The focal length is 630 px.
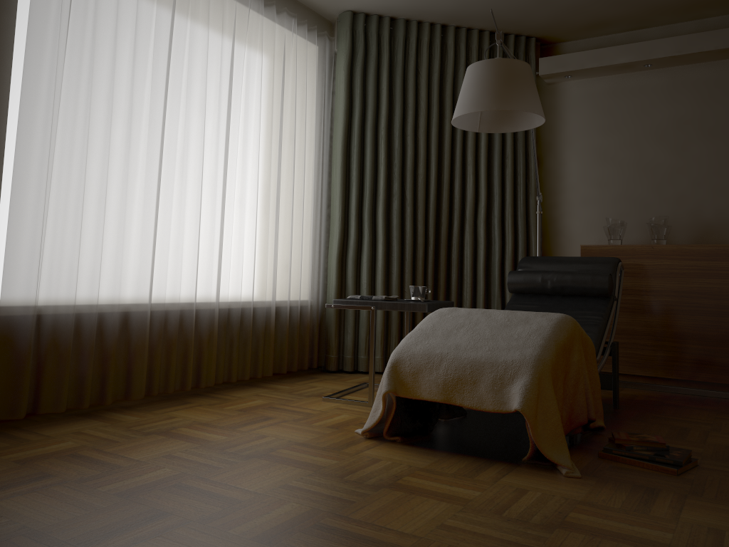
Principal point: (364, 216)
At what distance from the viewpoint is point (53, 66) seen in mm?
2623

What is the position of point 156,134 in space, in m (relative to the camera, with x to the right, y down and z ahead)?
(-1.01, -0.40, 3.06)

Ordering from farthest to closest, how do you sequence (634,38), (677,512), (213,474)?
(634,38), (213,474), (677,512)

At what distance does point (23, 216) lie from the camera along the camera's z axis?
252 cm

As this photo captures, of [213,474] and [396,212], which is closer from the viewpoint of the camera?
[213,474]

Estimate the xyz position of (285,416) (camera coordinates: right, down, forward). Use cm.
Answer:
(-36, 90, 284)

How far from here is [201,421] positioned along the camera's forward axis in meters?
2.70

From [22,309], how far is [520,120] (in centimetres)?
244

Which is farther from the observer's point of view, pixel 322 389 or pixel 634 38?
pixel 634 38

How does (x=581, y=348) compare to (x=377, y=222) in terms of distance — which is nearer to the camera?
(x=581, y=348)

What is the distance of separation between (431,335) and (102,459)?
127cm

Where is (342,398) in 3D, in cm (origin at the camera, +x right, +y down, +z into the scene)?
(-12, 95, 331)

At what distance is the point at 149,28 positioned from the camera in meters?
3.08

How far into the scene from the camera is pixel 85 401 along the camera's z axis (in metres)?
2.70

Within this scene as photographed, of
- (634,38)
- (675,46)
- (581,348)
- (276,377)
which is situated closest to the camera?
(581,348)

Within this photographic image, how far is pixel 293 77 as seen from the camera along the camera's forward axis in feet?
13.2

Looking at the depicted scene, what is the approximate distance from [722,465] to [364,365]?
2286mm

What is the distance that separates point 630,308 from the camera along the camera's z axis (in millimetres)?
3973

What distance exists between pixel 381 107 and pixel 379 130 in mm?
161

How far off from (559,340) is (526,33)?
2964 mm

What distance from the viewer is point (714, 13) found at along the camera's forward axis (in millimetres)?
4228

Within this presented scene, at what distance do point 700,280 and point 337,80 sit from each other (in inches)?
104

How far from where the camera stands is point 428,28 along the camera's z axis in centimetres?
449
